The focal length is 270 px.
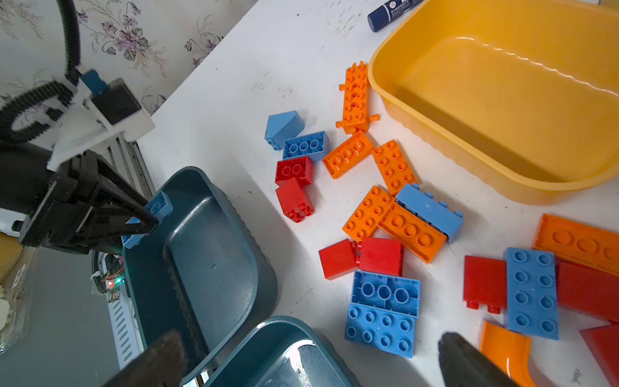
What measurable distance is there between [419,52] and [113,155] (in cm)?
68.5

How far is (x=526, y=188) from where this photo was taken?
0.212 metres

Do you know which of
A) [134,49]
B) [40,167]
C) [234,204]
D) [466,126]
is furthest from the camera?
[134,49]

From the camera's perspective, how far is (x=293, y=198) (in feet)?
1.096

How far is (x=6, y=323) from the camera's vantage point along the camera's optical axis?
54.3 cm

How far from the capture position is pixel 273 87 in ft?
1.571

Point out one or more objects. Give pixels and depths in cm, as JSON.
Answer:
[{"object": "long orange strip", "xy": [357, 97], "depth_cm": 36.5}]

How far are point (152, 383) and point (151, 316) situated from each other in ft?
0.999

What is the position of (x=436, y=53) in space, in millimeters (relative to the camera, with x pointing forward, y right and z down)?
(354, 169, -174)

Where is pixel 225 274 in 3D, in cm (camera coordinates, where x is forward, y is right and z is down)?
(36.8, -11.7, 10.6)

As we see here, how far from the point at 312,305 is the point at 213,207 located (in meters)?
0.220

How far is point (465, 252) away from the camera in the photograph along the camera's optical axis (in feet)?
0.862

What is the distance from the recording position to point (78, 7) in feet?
1.660

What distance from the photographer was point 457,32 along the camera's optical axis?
1.124ft

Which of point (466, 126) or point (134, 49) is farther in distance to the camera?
point (134, 49)

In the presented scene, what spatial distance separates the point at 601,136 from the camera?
0.818 feet

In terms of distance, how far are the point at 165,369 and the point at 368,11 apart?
1.705 feet

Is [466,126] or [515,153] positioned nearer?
[515,153]
